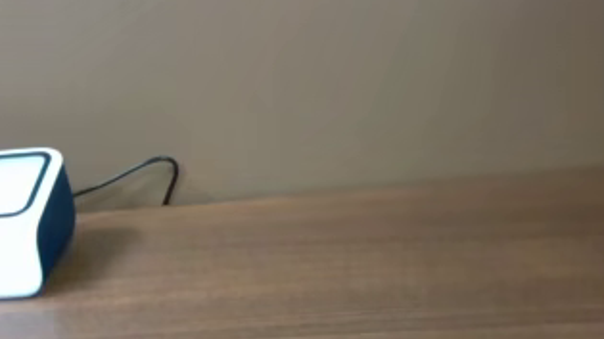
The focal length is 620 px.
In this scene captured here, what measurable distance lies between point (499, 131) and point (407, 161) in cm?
9.5

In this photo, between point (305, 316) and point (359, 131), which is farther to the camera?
point (359, 131)

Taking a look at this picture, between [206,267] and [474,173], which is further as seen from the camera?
[474,173]

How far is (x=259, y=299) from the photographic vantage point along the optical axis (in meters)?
0.46

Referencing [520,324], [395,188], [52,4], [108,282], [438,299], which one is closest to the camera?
[520,324]

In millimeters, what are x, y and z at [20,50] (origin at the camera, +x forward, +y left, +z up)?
(586, 264, 111)

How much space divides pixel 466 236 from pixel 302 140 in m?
0.19

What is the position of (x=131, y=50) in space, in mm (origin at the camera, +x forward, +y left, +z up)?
(588, 160, 110)

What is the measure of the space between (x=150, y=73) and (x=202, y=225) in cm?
15.2

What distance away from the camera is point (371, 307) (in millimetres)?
441

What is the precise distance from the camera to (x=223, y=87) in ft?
1.97

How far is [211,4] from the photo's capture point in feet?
1.88

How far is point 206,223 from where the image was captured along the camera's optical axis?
0.59 m

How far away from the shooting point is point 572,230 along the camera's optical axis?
0.52 m

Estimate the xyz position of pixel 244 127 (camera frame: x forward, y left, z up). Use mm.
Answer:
(616, 57, 41)

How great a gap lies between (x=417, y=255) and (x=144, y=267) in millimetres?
227

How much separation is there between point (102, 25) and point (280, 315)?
0.32 m

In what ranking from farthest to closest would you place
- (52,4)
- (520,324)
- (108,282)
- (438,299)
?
(52,4), (108,282), (438,299), (520,324)

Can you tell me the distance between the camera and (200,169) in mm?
631

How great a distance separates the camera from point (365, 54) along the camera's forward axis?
592 mm

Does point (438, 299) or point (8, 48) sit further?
point (8, 48)

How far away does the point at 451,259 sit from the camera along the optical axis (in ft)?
1.62

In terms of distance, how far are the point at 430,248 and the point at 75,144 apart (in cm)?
36.0
